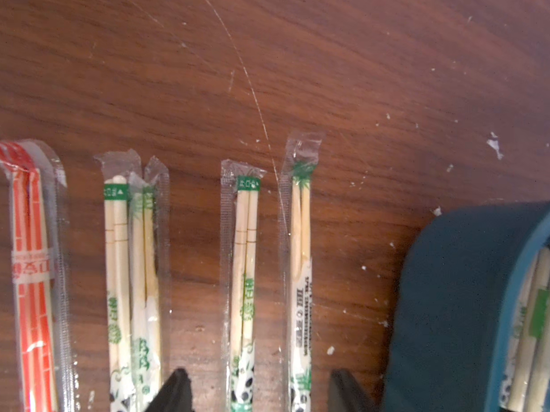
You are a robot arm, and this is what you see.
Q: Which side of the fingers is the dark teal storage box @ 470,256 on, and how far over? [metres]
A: 0.084 m right
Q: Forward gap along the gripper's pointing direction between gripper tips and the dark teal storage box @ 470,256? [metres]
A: 0.036 m
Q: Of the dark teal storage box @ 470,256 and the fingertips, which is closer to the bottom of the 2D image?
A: the fingertips
